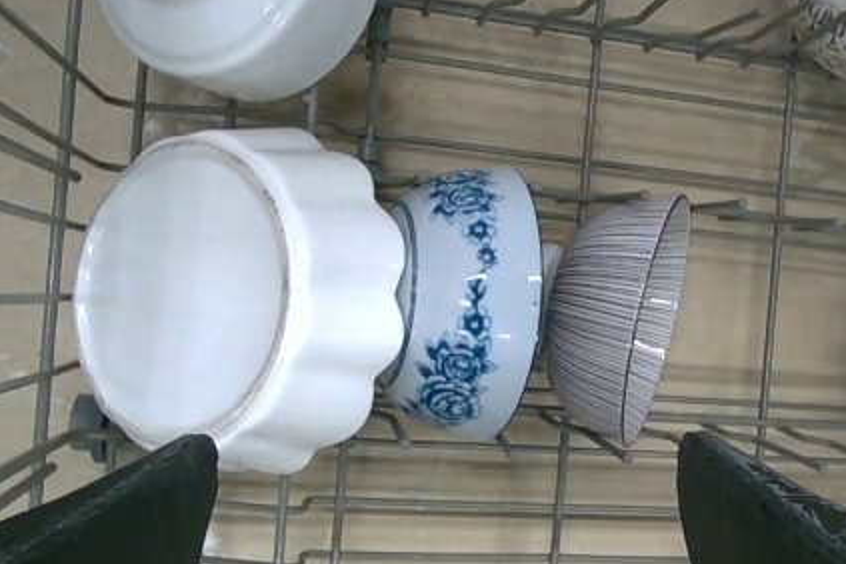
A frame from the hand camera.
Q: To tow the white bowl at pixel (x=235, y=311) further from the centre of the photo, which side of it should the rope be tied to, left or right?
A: left
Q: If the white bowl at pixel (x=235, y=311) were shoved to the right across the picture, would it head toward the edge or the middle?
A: the middle
